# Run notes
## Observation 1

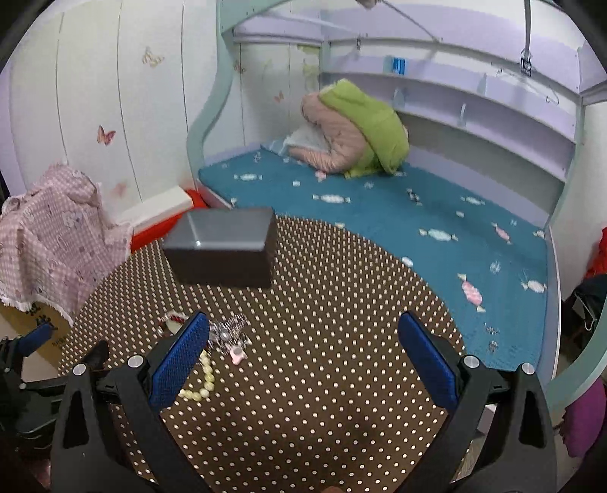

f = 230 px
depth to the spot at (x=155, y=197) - 124cm
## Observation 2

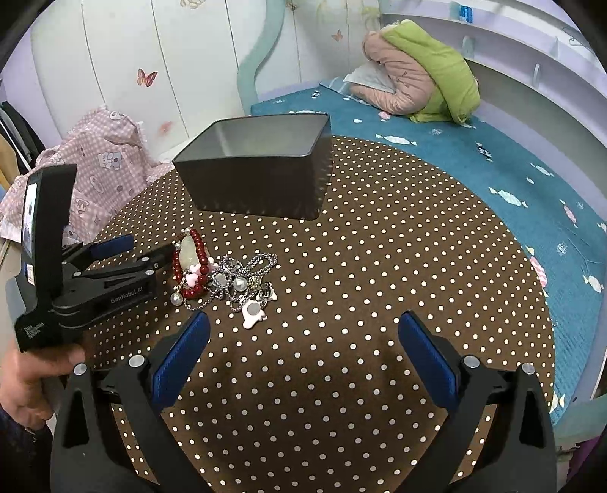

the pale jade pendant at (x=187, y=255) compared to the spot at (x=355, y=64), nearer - the pale jade pendant at (x=187, y=255)
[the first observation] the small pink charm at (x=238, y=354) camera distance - 23cm
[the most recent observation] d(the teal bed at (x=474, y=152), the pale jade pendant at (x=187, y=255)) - 111cm
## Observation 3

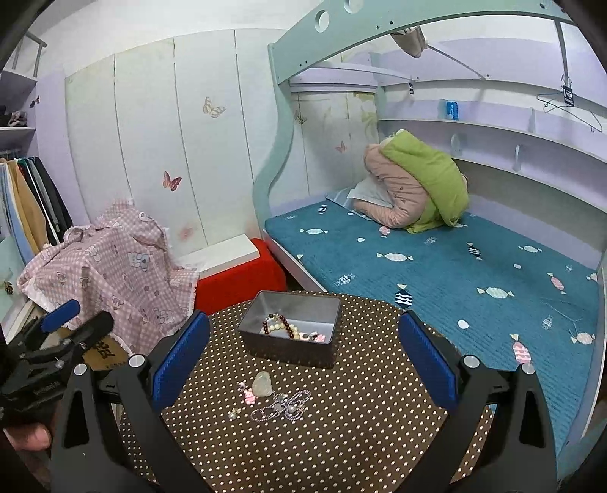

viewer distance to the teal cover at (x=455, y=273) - 86cm
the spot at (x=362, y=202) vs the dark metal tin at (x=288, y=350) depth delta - 112cm
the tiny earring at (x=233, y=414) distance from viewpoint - 26cm
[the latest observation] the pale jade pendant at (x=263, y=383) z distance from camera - 30cm
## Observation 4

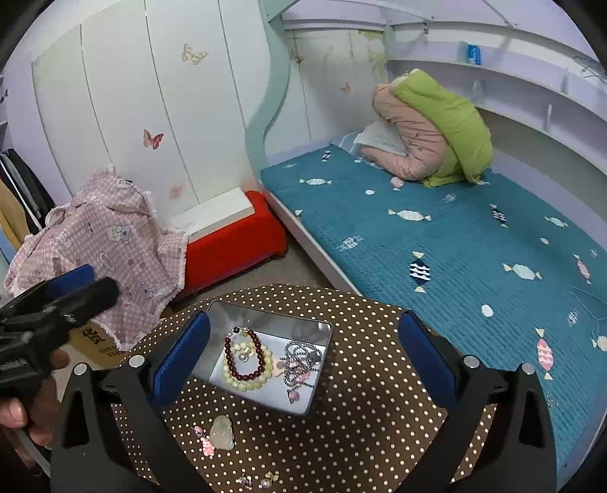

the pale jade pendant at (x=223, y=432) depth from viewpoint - 19cm
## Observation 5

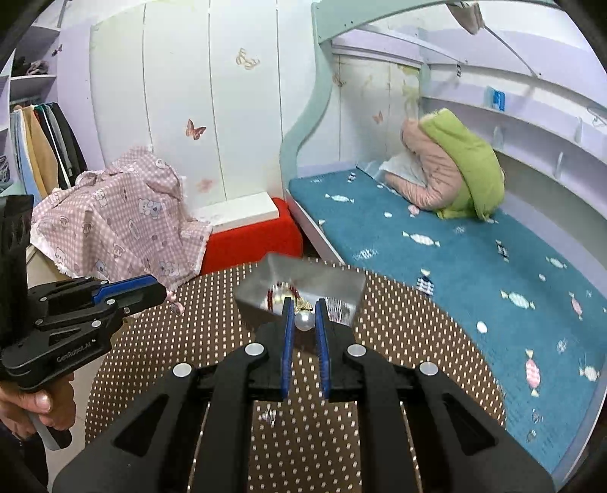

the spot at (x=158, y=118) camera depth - 101cm
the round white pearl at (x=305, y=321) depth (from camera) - 12cm
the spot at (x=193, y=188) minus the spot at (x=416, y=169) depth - 17cm
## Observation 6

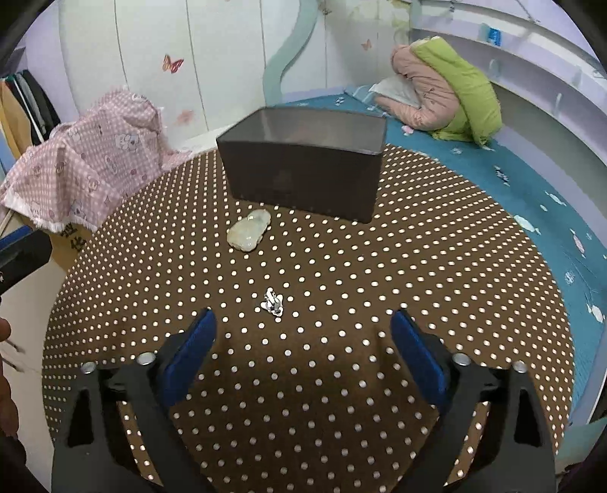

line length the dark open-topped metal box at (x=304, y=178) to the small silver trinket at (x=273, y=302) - 10cm
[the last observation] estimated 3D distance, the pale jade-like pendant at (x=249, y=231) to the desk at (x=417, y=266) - 14cm
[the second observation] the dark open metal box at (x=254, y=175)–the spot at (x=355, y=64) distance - 175cm
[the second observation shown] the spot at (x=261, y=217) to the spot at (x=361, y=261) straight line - 11cm
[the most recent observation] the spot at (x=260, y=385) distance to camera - 12cm
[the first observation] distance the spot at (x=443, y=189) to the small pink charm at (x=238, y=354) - 139cm
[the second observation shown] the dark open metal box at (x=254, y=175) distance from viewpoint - 19cm
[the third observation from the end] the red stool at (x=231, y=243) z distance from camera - 118cm
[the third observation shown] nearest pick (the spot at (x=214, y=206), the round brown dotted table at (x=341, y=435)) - the round brown dotted table at (x=341, y=435)
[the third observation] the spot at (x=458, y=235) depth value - 111cm
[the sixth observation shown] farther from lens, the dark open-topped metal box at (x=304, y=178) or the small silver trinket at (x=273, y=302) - the dark open-topped metal box
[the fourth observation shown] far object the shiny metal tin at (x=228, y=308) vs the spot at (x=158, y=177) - the spot at (x=158, y=177)
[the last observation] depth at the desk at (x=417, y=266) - 17cm
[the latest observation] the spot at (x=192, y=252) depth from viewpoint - 19cm
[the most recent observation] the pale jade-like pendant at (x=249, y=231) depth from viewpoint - 19cm
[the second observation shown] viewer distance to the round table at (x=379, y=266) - 18cm
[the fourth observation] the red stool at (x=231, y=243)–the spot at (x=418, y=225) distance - 89cm
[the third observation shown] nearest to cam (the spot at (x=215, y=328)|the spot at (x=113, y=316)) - the spot at (x=215, y=328)
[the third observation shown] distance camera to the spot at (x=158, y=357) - 7cm
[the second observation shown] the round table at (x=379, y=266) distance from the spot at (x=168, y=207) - 26cm
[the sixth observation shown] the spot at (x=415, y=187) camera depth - 23cm
